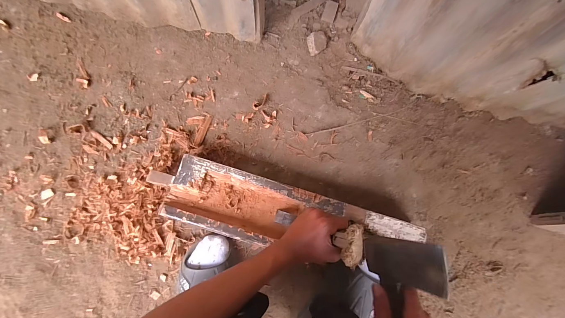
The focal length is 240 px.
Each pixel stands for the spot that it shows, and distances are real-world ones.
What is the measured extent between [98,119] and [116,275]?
0.349m

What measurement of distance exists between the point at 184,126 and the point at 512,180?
799 mm

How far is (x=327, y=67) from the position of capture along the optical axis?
612 millimetres

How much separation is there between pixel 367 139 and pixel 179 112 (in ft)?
1.484

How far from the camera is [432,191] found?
1.884 feet

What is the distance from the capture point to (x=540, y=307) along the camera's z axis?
563 millimetres

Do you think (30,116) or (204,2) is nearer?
(204,2)

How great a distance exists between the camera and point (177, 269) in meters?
0.526

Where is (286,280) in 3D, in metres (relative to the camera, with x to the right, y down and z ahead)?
(0.009, 0.272, 0.538)

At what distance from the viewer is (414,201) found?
0.570m

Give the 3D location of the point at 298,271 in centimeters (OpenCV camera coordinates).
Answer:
(3.5, 25.0, 53.7)

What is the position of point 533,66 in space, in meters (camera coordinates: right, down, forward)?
(0.444, -0.163, 0.426)

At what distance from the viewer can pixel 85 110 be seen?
55.4 centimetres

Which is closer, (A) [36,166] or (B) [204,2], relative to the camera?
(B) [204,2]

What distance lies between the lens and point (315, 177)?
1.869 ft

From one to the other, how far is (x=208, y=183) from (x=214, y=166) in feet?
0.131

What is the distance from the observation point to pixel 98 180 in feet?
1.748

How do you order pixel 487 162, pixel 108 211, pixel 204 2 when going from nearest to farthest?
pixel 204 2 < pixel 108 211 < pixel 487 162

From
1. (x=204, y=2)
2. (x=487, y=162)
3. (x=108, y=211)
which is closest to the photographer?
(x=204, y=2)

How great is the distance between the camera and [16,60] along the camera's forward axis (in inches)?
21.27

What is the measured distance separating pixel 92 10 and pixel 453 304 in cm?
106.1

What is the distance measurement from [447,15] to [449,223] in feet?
1.457
